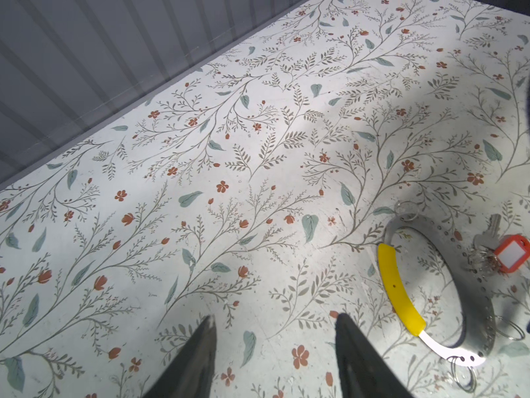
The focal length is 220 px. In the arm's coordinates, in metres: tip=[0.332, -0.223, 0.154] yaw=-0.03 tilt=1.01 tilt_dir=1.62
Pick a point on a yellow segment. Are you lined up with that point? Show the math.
Yellow segment: pixel (408, 314)
Going straight down, the gripper lands at: (290, 335)
Gap right in the image ≈ 0.112 m
Gap up in the image ≈ 0.015 m
Image right, in the arm's axes = (cos(yaw), sin(yaw)) = (cos(-0.03), sin(-0.03)) = (1.000, -0.030)
Image up, in the arm's axes = (-sin(yaw), cos(yaw)) = (0.030, 1.000)
Move = gap right × image right + gap up × image up = 0.112 × (1.000, -0.030) + 0.015 × (0.030, 1.000) = (0.112, 0.012) m
Target = tip + move = (0.332, -0.223) + (0.112, 0.012) = (0.444, -0.211) m
Distance to move = √(0.112² + 0.012²) = 0.113 m
Lined up (within 0.02 m)? 0.113 ≥ 0.02, so no
